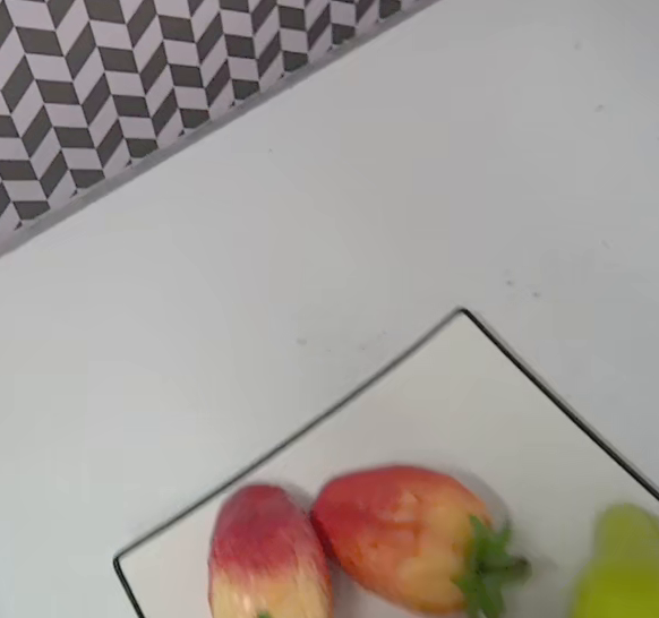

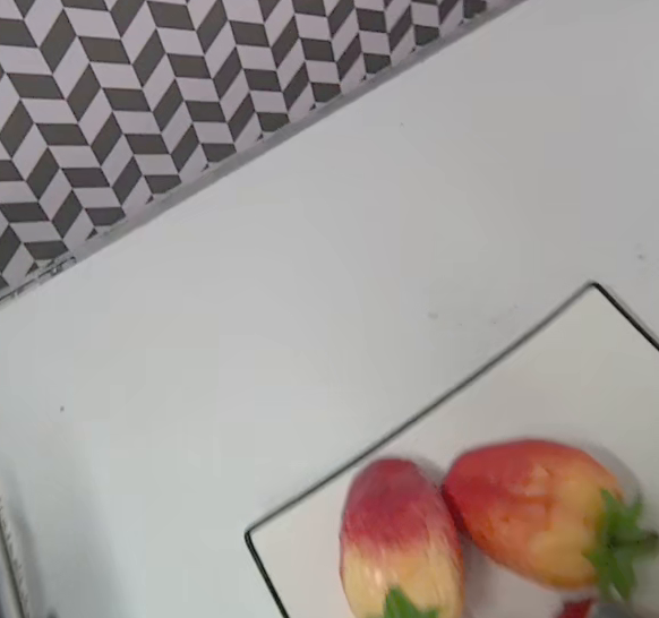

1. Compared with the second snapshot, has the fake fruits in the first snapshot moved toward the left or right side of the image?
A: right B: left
B
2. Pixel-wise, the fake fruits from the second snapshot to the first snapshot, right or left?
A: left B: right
A
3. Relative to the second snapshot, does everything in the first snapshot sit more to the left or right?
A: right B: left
B
